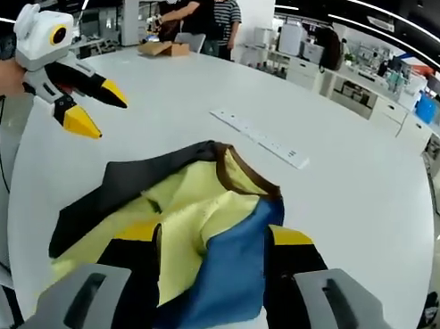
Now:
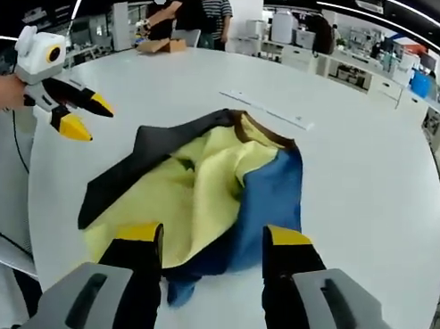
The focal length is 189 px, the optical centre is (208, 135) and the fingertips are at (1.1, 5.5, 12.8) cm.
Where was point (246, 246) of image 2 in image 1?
[200, 311]
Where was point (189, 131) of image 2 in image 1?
[165, 166]
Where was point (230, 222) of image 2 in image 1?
[186, 286]
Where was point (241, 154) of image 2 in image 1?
[212, 210]
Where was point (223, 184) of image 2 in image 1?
[188, 241]
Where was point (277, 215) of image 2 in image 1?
[239, 280]
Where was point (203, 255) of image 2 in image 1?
[157, 313]
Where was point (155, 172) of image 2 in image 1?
[123, 212]
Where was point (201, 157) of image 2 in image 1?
[169, 205]
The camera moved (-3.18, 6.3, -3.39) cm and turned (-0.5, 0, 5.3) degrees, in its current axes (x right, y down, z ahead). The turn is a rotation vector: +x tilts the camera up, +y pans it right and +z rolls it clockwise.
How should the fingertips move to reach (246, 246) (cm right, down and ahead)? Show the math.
In image 1: (200, 311)
Lens distortion: too large to triangulate
Depth ≈ 15.9 cm
Right of the camera ≈ 3.7 cm
Down from the camera ≈ 10.9 cm
Offset = (right, down, depth) - fingertips = (3.7, 10.9, 15.9) - (1.1, 5.5, 12.8) = (2.6, 5.4, 3.1) cm
Between the fingers? no
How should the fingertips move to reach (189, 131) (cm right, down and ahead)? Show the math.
In image 1: (165, 166)
Lens distortion: small
With the camera's turn undone = (165, 166) rotated by (0.5, 0, -5.3) degrees = (168, 168)
Parallax in y = 168 - 131 = 37 px
Pixels from centre = 168 - 135 = 33 px
Depth = (focal length · move down - pixels from centre · move ahead) / parallax = (189 · 6.3 - 33 · (-3.39)) / 37 = (1190.7 - (-111.87)) / 37 = 1302.57 / 37 = 35.2 cm
Right of the camera = (x - centre x) · depth / focal length = (189 - 208) · 35.2 / 189 = -3.5 cm
Down from the camera = (y - centre y) · depth / focal length = (131 - 135) · 35.2 / 189 = -0.7 cm
Offset = (right, down, depth) - fingertips = (-3.5, -0.7, 35.2) - (1.1, 5.5, 12.8) = (-4.6, -6.2, 22.4) cm
Between the fingers? no
